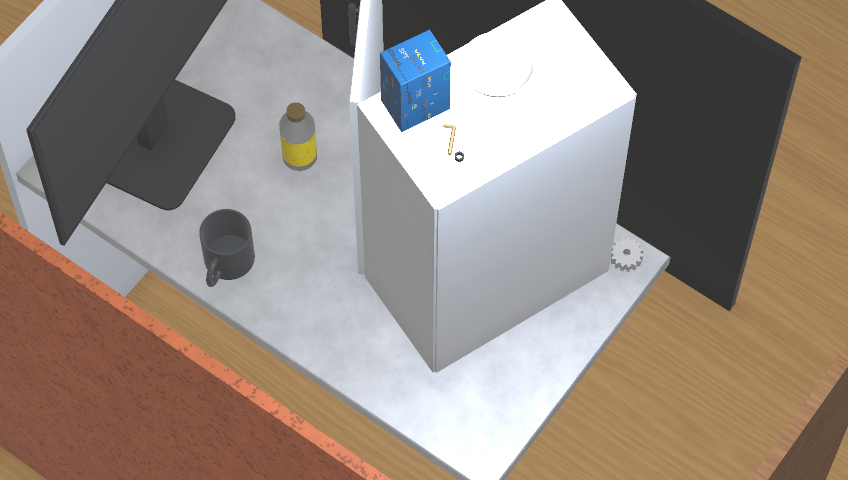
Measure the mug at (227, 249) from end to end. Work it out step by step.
Actual size ≈ 11.4 cm
Opposite edges: (221, 209), (232, 279)
Size in the image = sqrt((232 - 221)^2 + (279 - 209)^2) = 71 px
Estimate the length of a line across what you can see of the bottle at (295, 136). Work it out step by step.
Actual size ≈ 5.6 cm
Opposite edges: (280, 138), (315, 134)
Size in the image = sqrt((315 - 280)^2 + (138 - 134)^2) = 35 px
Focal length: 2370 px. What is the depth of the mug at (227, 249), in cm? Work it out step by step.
Depth = focal length * actual size / size in the image = 2370 * 11.4 / 71 = 380.5 cm
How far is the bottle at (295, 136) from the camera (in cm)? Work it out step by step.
Depth = focal length * actual size / size in the image = 2370 * 5.6 / 35 = 379.2 cm
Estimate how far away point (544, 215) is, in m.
3.467
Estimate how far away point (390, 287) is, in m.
3.680
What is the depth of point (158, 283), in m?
4.594
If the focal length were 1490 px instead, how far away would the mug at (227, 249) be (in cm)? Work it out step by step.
Depth = focal length * actual size / size in the image = 1490 * 11.4 / 71 = 239.2 cm
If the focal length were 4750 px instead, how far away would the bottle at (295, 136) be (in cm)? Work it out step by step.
Depth = focal length * actual size / size in the image = 4750 * 5.6 / 35 = 760.0 cm
